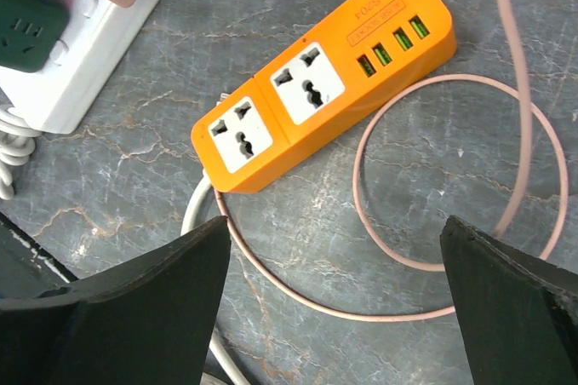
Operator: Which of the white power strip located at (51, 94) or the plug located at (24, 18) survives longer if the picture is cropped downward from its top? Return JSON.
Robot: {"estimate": "the white power strip"}
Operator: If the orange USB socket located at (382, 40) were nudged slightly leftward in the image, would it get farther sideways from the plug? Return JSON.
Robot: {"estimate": "no"}
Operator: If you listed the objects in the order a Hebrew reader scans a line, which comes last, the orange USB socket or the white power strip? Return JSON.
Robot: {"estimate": "the white power strip"}
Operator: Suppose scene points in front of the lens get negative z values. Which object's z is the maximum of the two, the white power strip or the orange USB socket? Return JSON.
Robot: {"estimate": "the orange USB socket"}
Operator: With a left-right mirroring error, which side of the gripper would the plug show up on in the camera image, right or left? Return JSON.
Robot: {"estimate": "right"}
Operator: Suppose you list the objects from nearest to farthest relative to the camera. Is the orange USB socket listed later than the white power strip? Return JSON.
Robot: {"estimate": "no"}
